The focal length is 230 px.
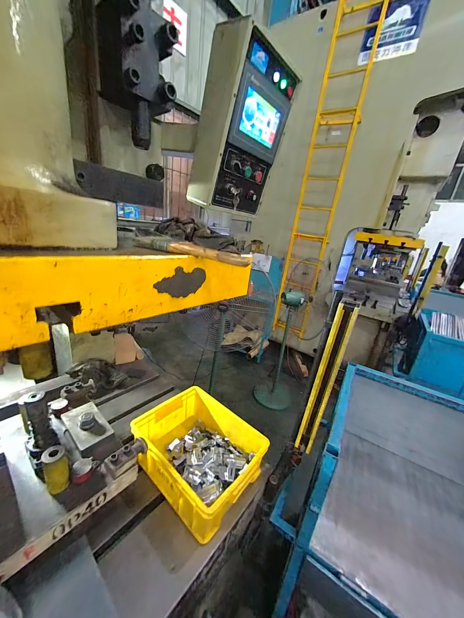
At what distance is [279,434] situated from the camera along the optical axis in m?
2.52

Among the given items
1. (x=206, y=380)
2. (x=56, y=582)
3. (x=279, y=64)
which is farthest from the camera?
(x=206, y=380)

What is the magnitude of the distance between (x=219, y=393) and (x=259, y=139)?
2.58 m

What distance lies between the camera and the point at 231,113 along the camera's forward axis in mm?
562

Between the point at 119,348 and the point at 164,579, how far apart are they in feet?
5.31

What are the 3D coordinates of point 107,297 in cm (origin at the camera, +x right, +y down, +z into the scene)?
(-15.1, -1.4, 27.8)

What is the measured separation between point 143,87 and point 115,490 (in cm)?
87.7

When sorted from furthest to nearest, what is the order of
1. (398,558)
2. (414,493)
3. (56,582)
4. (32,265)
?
(414,493) > (398,558) > (56,582) > (32,265)

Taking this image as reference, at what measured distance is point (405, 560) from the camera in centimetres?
79.8

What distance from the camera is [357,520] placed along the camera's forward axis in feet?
2.90

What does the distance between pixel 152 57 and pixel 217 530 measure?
1.04 meters

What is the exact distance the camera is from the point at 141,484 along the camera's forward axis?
660 millimetres

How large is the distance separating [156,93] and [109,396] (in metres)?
1.00

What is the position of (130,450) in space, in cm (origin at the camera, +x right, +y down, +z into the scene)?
(-24.5, 34.3, 55.6)

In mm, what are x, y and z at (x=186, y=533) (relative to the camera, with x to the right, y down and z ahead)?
(-111, 553, 563)

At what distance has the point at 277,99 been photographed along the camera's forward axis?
0.64 metres

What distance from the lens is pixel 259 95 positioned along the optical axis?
1.949 feet

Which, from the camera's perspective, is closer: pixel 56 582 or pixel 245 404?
pixel 56 582

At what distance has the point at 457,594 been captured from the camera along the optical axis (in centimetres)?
73.1

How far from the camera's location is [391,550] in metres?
0.82

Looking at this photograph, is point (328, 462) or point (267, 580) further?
point (267, 580)

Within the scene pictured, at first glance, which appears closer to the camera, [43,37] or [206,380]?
[43,37]

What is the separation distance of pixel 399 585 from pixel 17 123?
140.4 centimetres
